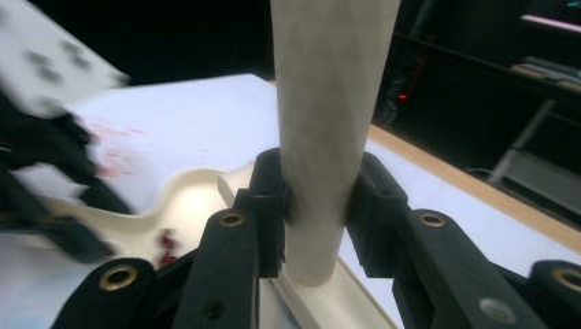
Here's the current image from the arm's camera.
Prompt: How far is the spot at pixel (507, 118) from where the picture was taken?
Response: 136.1 cm

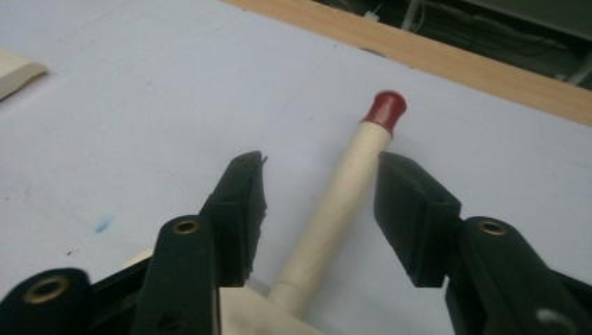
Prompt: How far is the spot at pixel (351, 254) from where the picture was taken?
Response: 19.1 cm

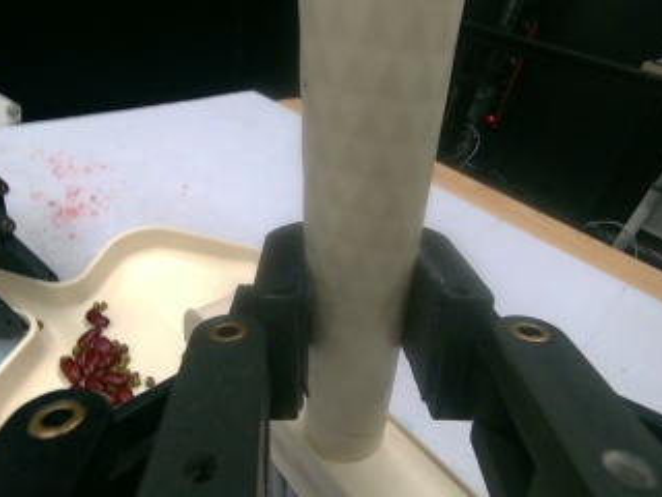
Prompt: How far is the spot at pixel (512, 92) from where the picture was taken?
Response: 178.0 cm

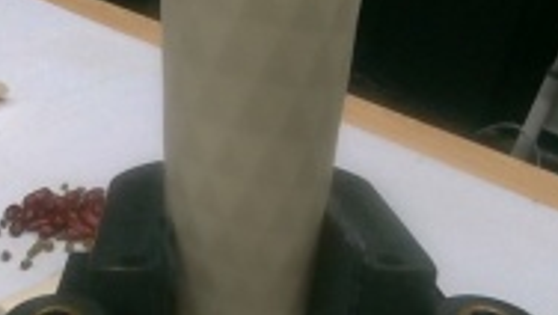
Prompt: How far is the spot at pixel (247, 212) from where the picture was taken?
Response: 7.9 cm

